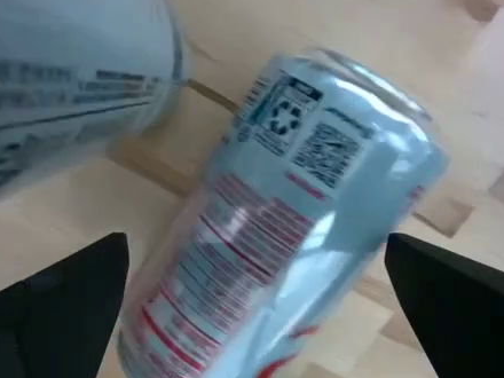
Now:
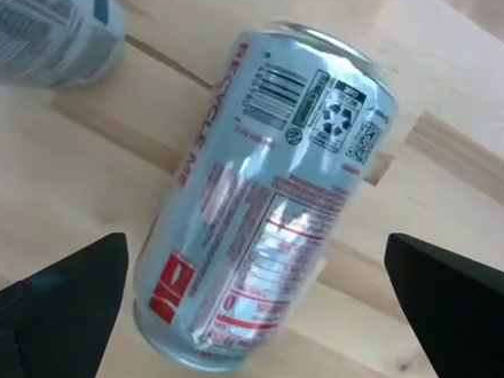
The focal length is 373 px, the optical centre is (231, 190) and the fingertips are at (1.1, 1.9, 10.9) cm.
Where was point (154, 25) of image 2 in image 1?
[213, 65]
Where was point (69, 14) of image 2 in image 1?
[152, 93]
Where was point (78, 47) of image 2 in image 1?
[155, 111]
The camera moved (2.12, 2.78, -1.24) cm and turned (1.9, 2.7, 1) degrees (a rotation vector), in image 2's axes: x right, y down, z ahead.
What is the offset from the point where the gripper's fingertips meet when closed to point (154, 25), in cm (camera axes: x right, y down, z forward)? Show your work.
Same point in image 1: (213, 65)
Lens distortion: small
With the camera's turn undone = (213, 65) rotated by (-1.9, -2.7, -1) degrees = (194, 79)
Shift in y = 79 − 25 = 54 px
Pixels from centre = 79 − 190 = -111 px
Depth = (focal length × move down − pixels from centre × move ahead) ÷ shift = (373 × 2.78 − (-111) × (-1.24)) ÷ 54 = (1036.94 − 137.64) ÷ 54 = 899.3 ÷ 54 = 16.7 cm
Right of the camera = (x − centre x) × depth ÷ focal length = (154 − 231) × 16.7 ÷ 373 = -3.4 cm
Down from the camera = (y − centre y) × depth ÷ focal length = (25 − 190) × 16.7 ÷ 373 = -7.4 cm
Offset = (right, down, depth) − fingertips = (-3.4, -7.4, 16.7) − (1.1, 1.9, 10.9) = (-4.5, -9.3, 5.8) cm
Between the fingers? no
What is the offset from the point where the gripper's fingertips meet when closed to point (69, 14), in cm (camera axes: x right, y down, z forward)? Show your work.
Same point in image 1: (152, 93)
Lens distortion: small
With the camera's turn undone = (152, 93) rotated by (-1.9, -2.7, -1) degrees = (133, 107)
Shift in y = 107 − 14 = 93 px
Pixels from centre = 107 − 190 = -83 px
Depth = (focal length × move down − pixels from centre × move ahead) ÷ shift = (373 × 2.78 − (-83) × (-1.24)) ÷ 93 = (1036.94 − 102.92) ÷ 93 = 934.02 ÷ 93 = 10.0 cm
Right of the camera = (x − centre x) × depth ÷ focal length = (69 − 231) × 10.0 ÷ 373 = -4.3 cm
Down from the camera = (y − centre y) × depth ÷ focal length = (14 − 190) × 10.0 ÷ 373 = -4.7 cm
Offset = (right, down, depth) − fingertips = (-4.3, -4.7, 10.0) − (1.1, 1.9, 10.9) = (-5.4, -6.6, -0.9) cm
Between the fingers? no
